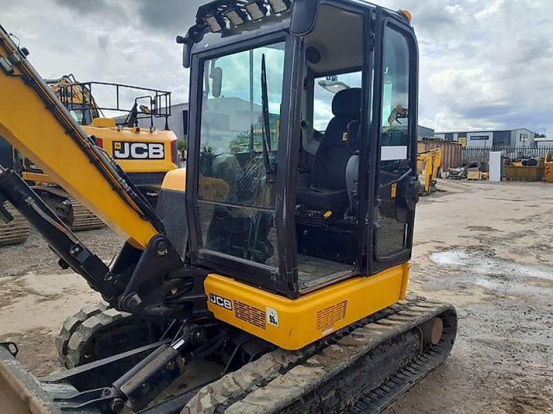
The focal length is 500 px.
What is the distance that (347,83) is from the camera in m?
3.61

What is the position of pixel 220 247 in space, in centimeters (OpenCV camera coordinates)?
(-34, 25, 302)

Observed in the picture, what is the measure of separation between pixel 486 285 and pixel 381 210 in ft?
12.8

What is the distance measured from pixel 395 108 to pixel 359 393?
183cm

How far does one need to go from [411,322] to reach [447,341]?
0.86 m

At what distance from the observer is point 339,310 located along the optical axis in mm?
2879

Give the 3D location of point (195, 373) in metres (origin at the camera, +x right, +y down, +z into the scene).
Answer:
(-0.61, 1.26, 3.74)

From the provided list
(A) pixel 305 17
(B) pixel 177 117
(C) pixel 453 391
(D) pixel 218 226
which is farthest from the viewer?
(B) pixel 177 117

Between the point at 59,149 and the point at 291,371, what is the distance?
1683 mm

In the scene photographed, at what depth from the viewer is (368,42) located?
283 centimetres

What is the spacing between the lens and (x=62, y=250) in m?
2.75

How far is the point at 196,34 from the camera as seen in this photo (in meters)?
3.01

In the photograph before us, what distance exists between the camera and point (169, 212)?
3.39 meters

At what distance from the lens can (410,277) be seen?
21.8ft

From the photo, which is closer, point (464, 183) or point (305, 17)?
point (305, 17)

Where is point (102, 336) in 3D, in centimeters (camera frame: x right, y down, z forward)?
(-122, 91, 349)

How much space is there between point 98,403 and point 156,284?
723 mm

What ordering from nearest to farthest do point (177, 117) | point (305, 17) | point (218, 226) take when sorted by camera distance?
point (305, 17)
point (218, 226)
point (177, 117)

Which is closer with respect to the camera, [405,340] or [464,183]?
[405,340]

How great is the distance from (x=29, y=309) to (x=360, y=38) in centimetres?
426

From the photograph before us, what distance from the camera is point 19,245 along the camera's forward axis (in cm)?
795

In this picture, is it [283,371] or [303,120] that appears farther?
[303,120]

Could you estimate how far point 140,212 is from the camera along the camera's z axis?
117 inches
